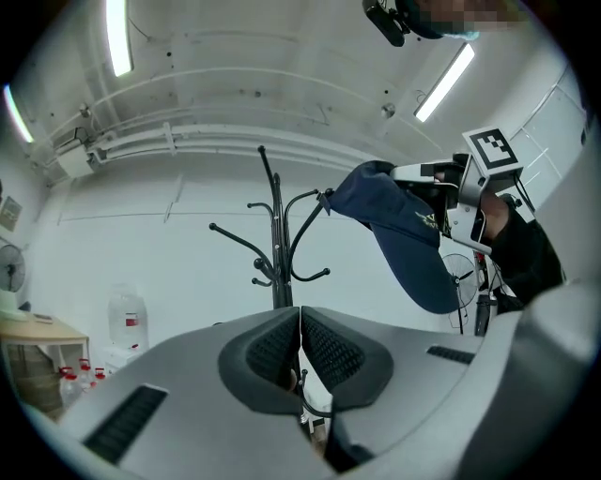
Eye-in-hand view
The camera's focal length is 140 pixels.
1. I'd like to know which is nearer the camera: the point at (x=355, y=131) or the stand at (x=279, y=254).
The stand at (x=279, y=254) is in front.
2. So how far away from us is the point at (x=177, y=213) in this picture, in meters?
1.262 meters.
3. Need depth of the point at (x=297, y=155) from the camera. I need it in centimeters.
156.4 centimeters or so.
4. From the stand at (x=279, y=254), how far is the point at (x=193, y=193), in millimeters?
~1658 millimeters
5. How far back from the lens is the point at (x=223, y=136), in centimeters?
Looks like 124.2 centimeters.
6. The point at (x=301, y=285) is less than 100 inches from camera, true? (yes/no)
yes
